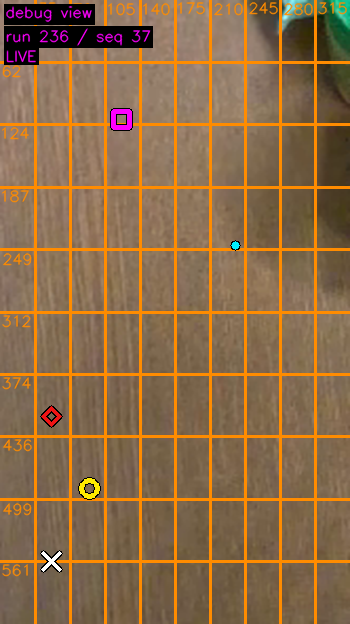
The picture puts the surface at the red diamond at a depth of 16 inches.
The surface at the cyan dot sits 15 inches from the camera.
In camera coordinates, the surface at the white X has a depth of 15 inches.
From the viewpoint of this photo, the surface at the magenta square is 16 inches away.
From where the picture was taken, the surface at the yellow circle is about 15 inches away.
